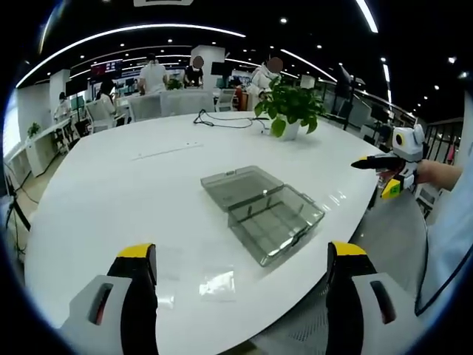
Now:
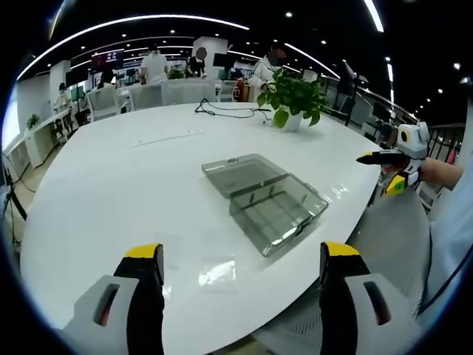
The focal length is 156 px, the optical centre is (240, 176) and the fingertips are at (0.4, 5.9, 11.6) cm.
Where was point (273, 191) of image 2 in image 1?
[271, 202]
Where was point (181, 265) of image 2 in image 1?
[182, 275]
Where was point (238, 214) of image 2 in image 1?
[236, 226]
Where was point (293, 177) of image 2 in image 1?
[290, 188]
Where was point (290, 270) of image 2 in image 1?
[286, 278]
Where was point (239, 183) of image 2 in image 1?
[237, 196]
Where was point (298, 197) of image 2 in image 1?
[295, 207]
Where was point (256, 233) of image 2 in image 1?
[253, 245]
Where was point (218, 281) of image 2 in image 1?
[219, 290]
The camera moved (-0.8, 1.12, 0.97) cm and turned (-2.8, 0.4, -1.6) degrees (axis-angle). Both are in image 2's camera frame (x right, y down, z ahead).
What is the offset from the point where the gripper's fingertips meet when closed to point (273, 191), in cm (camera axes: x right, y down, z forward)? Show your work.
Match in image 1: (271, 202)
Lens distortion: small
Corrected for the turn = (271, 202) rotated by (2.8, -0.4, 1.6) degrees = (269, 195)
Parallax in x = 269 - 273 = -4 px, too small to triangulate
Depth by eye: about 33.1 cm
Right of the camera: about 7.2 cm
Down from the camera: about 3.1 cm
From the fingertips = (right, down, depth) - fingertips = (7.2, 3.1, 33.1) - (0.4, 5.9, 11.6) = (6.8, -2.8, 21.5) cm
Would the fingertips close on that exact spot? no
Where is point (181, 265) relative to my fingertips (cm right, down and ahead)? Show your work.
Match in image 1: (182, 275)
Lens distortion: too large to triangulate
Depth by eye: about 18.7 cm
Right of the camera: about -8.5 cm
Down from the camera: about 12.7 cm
From the fingertips = (right, down, depth) - fingertips = (-8.5, 12.7, 18.7) - (0.4, 5.9, 11.6) = (-8.9, 6.8, 7.1) cm
Would the fingertips close on that exact spot? no
